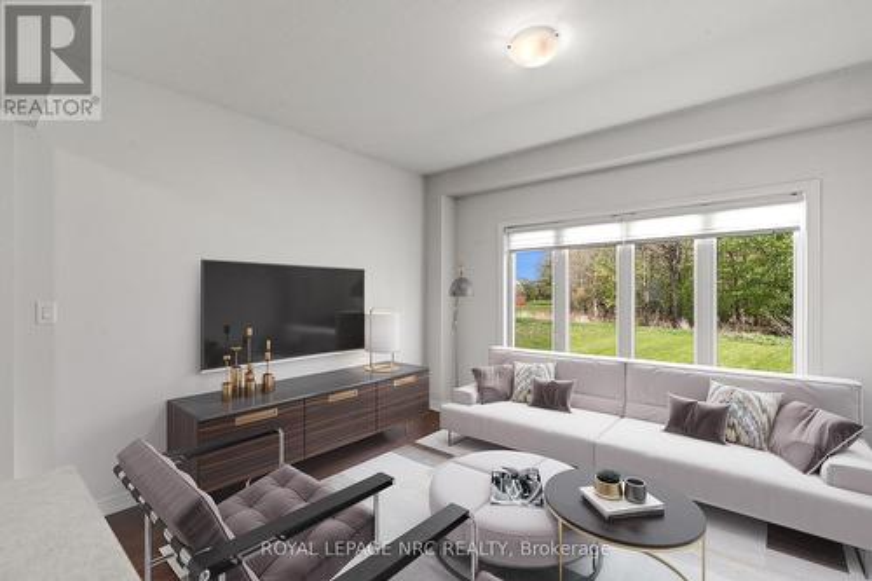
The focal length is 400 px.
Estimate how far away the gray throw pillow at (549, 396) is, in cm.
336.5
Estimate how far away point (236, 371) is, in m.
2.934
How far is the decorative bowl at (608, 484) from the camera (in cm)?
181.2
